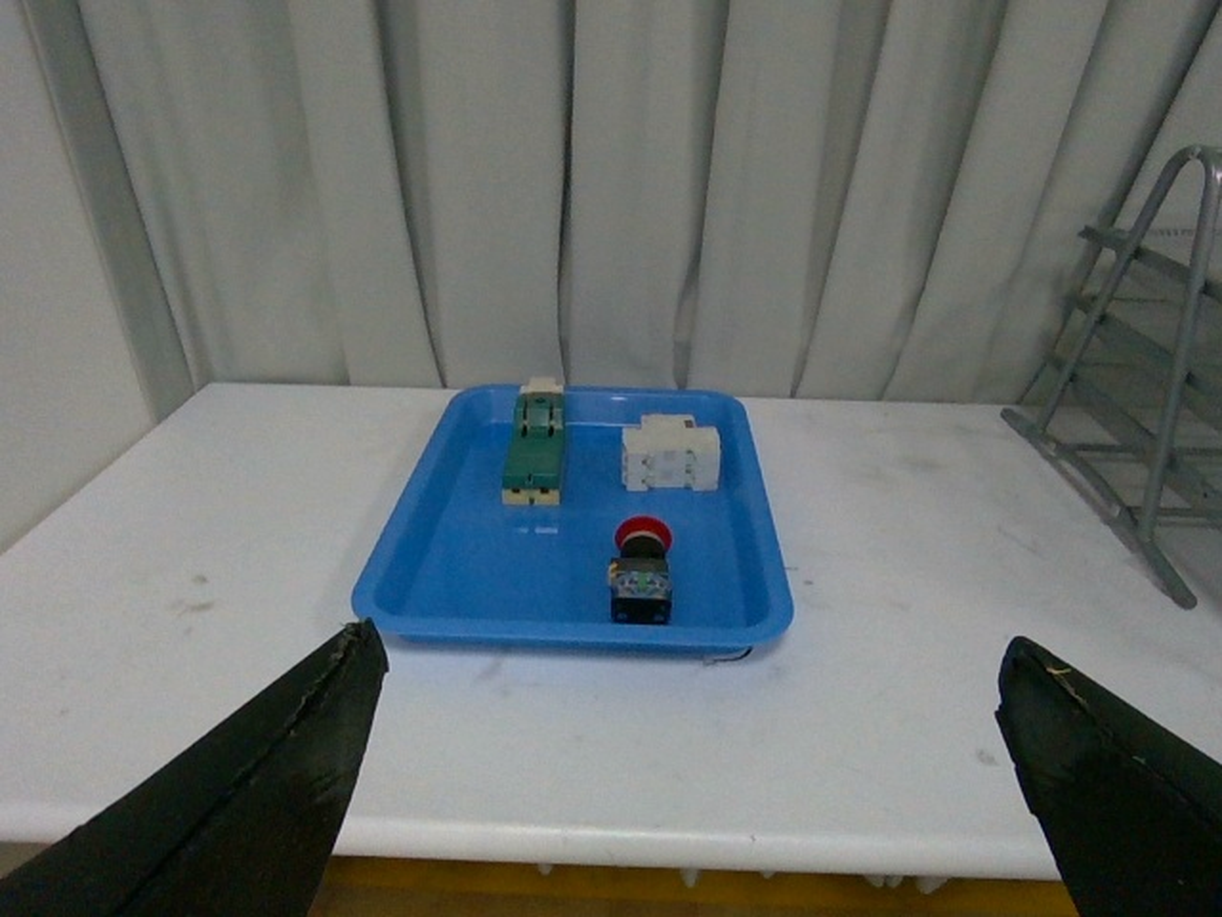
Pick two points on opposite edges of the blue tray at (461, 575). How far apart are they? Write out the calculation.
True size ≈ 26.4 cm
Edges: (395, 506), (775, 527)
Size in the image = √((775 − 395)² + (527 − 506)²) = 381 px
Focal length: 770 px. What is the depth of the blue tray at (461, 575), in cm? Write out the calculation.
Distance = focal length × true size / size in the image = 770 × 26.4 / 381 = 53.4 cm
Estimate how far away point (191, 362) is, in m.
0.74
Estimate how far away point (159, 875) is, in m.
0.06
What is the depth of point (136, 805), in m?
0.07
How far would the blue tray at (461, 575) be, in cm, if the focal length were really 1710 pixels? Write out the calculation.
Distance = focal length × true size / size in the image = 1710 × 26.4 / 381 = 118.5 cm
